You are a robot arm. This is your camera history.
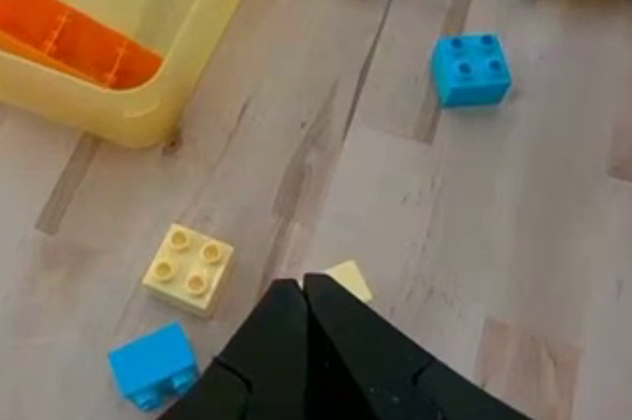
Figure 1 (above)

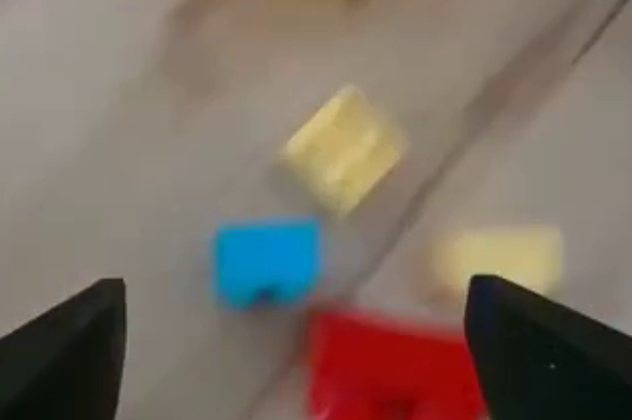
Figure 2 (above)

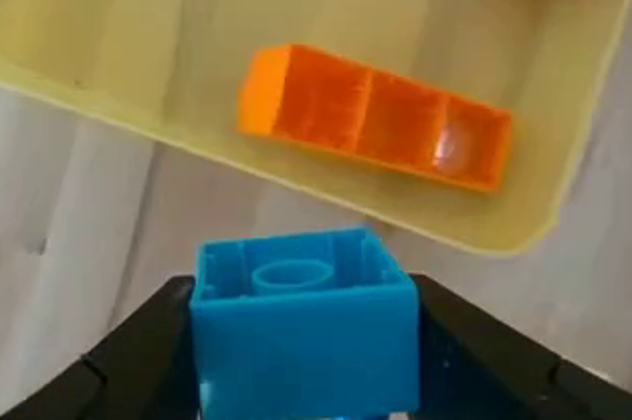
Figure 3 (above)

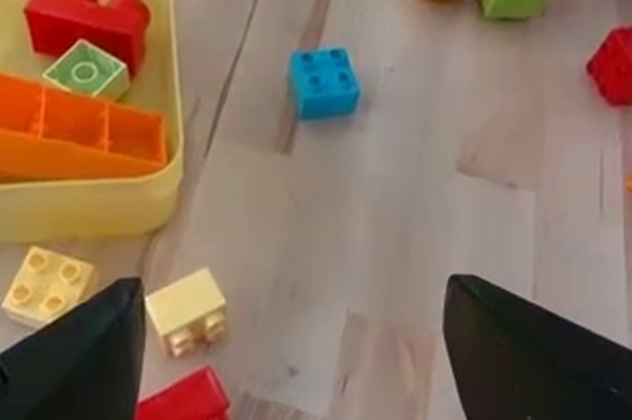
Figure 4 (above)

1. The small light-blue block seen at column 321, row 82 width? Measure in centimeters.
3.8 cm
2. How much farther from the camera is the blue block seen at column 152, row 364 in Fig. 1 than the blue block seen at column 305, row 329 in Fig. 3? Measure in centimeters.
17.5 cm
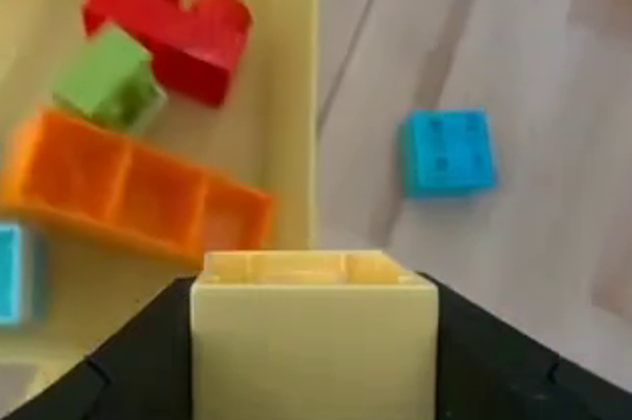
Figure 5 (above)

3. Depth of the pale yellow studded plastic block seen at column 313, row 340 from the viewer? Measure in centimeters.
8.4 cm
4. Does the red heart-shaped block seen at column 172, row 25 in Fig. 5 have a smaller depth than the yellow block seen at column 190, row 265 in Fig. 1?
yes
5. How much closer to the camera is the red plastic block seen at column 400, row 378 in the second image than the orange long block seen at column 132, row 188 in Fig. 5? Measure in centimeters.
3.3 cm
